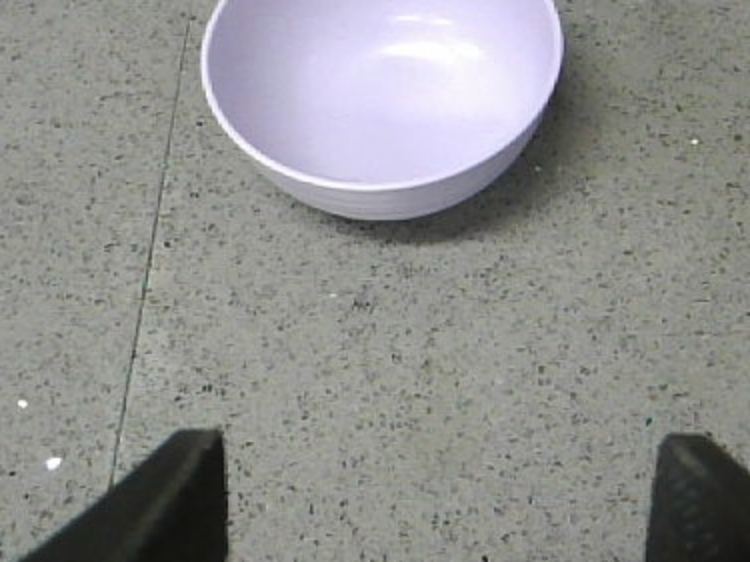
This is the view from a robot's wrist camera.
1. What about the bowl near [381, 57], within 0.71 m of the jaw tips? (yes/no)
yes
